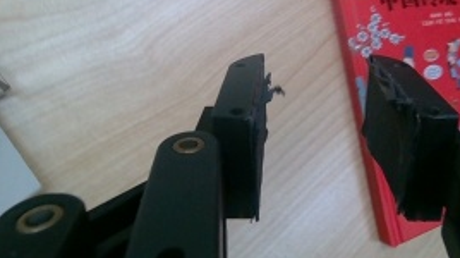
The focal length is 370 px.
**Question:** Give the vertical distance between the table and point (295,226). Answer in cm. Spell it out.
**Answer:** Zero centimetres

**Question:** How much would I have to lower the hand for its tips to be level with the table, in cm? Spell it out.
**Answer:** Ten centimetres

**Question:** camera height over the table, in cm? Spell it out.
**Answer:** Twenty centimetres

